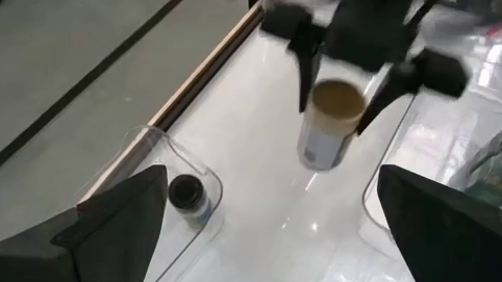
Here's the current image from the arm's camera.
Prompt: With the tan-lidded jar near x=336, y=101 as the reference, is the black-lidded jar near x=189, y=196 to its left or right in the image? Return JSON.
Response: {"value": "left"}

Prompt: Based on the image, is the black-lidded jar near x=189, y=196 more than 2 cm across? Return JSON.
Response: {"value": true}

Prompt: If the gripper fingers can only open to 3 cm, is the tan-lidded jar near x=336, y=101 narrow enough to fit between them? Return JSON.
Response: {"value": false}

